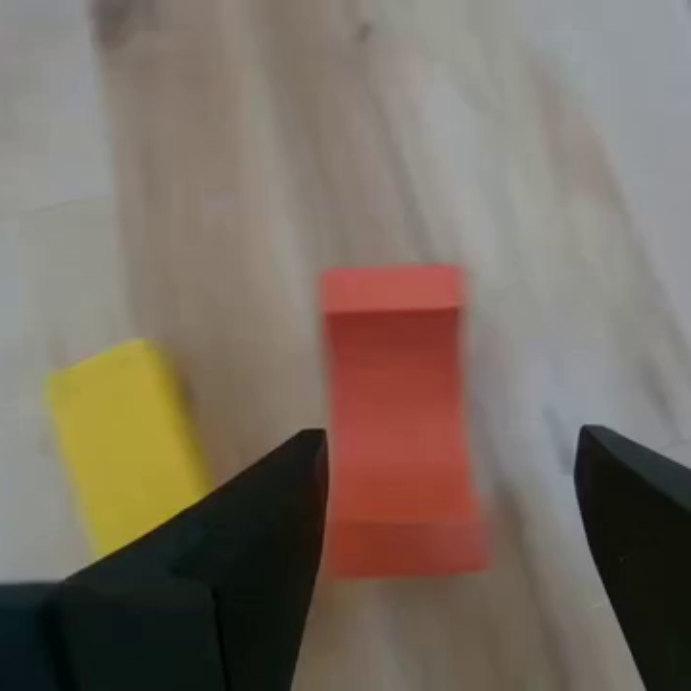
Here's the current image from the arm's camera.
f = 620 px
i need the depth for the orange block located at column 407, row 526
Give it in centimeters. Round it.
It's about 13 centimeters away.
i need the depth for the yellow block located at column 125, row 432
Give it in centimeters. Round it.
It's about 13 centimeters away.
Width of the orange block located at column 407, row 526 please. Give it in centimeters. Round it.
Best guess: 3 centimeters.
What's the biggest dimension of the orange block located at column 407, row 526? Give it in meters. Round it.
About 0.07 meters.
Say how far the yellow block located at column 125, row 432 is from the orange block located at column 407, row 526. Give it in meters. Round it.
Close to 0.06 meters.
